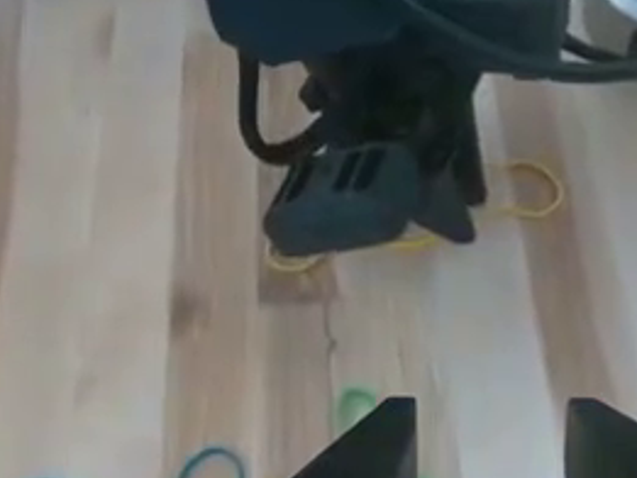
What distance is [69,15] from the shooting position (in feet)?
1.682

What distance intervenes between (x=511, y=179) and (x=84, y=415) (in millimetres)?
235

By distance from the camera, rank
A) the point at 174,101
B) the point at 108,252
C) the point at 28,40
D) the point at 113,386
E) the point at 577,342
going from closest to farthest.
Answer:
the point at 577,342 → the point at 113,386 → the point at 108,252 → the point at 174,101 → the point at 28,40

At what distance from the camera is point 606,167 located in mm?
397

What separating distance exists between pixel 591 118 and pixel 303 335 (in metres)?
0.192

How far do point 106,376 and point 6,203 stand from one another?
0.123 meters

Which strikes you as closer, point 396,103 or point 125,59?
point 396,103

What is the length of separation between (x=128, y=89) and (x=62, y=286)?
0.127 m

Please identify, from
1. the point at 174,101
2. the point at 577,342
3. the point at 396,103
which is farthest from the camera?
the point at 174,101

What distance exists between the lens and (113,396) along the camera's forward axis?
376 mm

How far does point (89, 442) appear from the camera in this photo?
14.41 inches

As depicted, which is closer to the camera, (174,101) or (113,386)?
(113,386)

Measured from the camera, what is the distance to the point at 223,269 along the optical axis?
402 mm

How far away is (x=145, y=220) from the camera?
0.425m

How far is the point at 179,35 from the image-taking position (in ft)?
1.611

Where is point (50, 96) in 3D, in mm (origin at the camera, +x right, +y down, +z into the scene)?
(-151, -80, 480)

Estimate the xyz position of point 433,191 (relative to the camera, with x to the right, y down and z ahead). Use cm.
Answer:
(4.4, -1.8, 29.8)

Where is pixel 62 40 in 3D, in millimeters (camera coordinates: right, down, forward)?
(-150, -117, 502)

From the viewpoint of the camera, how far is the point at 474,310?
1.208 feet

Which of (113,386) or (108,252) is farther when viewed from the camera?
(108,252)

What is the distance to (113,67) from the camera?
0.484 metres

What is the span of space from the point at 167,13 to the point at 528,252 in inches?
10.53

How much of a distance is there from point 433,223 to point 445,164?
1.65 inches
